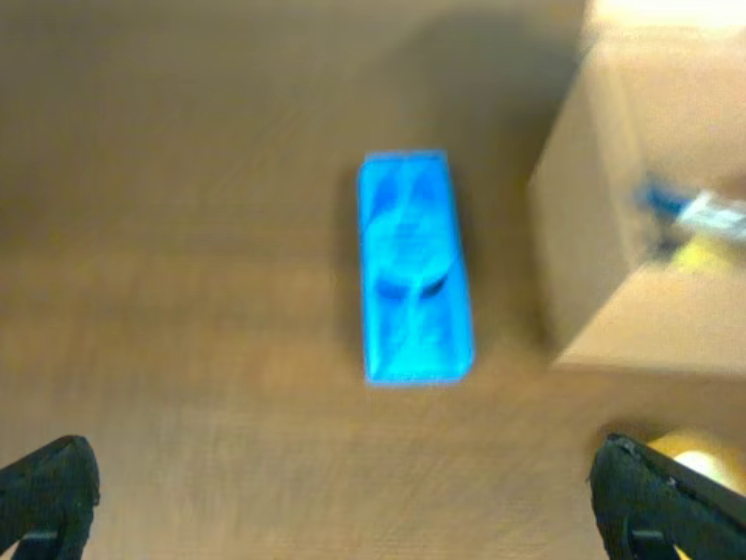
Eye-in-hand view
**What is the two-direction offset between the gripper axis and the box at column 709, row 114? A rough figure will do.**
right: 20 centimeters; up: 3 centimeters

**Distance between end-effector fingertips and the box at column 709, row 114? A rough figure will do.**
about 31 centimeters

